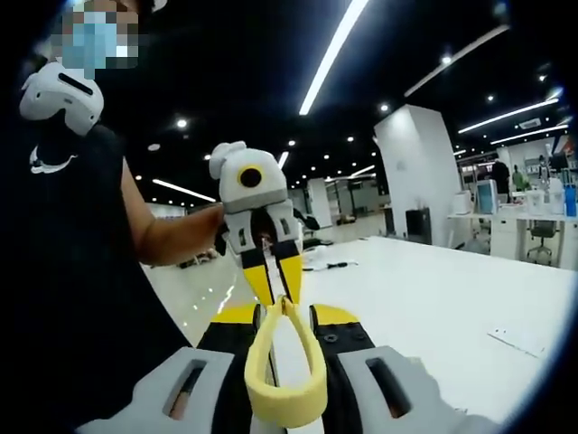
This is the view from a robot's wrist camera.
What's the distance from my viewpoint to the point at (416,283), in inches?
27.5 in.

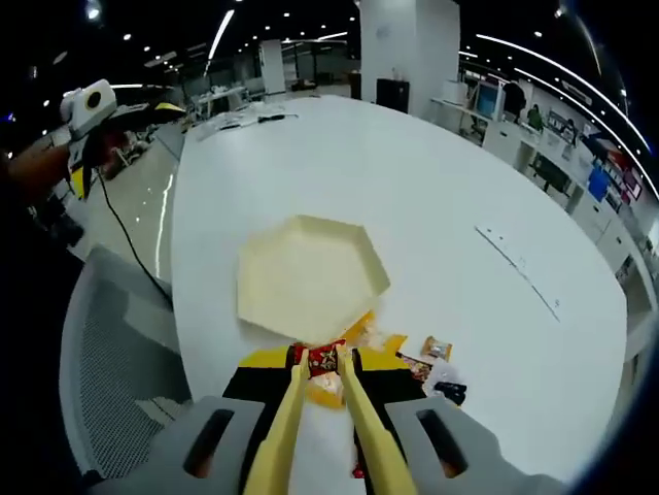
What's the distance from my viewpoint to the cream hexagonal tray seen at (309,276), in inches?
12.5 in.

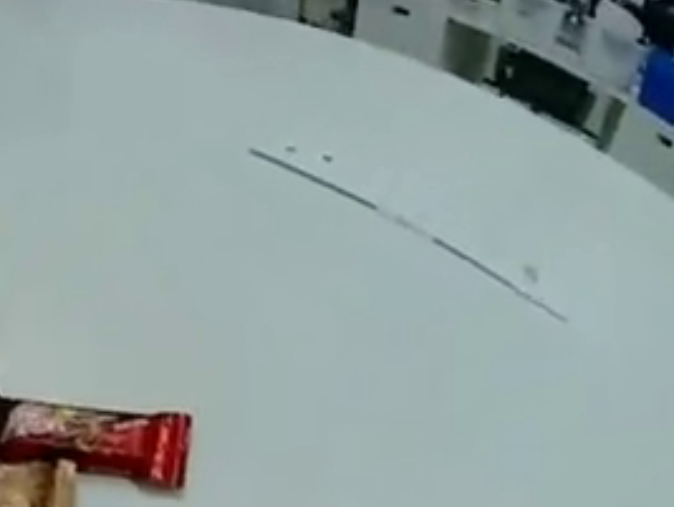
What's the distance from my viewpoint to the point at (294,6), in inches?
125.5 in.

